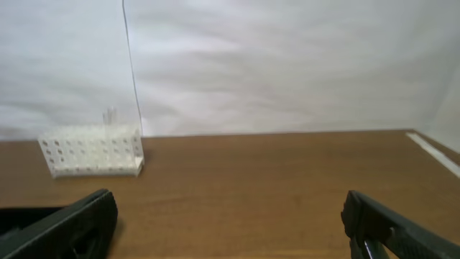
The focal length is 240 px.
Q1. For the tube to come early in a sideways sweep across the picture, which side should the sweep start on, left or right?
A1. left

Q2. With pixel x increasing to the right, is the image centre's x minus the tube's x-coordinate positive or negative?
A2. positive

